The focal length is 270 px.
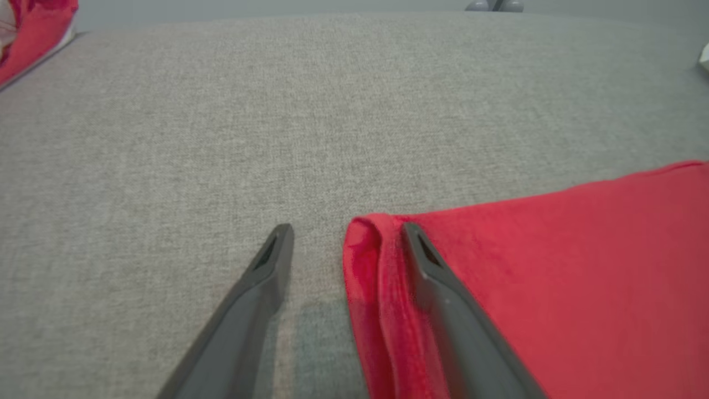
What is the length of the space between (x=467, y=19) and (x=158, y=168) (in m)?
0.228

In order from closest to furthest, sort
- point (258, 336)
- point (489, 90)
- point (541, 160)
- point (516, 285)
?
1. point (258, 336)
2. point (516, 285)
3. point (541, 160)
4. point (489, 90)

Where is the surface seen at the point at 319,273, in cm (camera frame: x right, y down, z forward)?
(-1.3, 2.2, 9.8)

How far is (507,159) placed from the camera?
128 millimetres

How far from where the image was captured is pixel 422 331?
86mm

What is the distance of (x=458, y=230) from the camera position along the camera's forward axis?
0.105 m

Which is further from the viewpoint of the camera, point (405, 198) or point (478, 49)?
point (478, 49)

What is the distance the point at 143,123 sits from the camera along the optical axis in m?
0.127

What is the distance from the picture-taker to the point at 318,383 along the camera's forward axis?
0.270 feet

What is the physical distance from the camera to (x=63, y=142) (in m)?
0.120

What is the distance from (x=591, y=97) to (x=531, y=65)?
41 millimetres

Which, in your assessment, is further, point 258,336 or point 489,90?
point 489,90

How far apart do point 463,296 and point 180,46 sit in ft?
0.670

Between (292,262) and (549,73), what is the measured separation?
192 mm

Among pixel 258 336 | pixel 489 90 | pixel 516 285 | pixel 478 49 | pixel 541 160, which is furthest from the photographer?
pixel 478 49

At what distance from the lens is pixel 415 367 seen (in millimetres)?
82

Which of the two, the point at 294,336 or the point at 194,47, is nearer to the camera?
the point at 294,336

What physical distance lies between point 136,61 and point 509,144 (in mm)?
212

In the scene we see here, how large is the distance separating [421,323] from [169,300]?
8.4 cm

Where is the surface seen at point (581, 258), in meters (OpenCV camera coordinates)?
(0.085, 0.017, 0.101)

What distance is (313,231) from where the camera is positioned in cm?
10.5

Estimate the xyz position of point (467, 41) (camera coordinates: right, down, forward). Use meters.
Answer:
(0.075, -0.116, 0.181)

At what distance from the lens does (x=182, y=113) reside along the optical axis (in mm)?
130
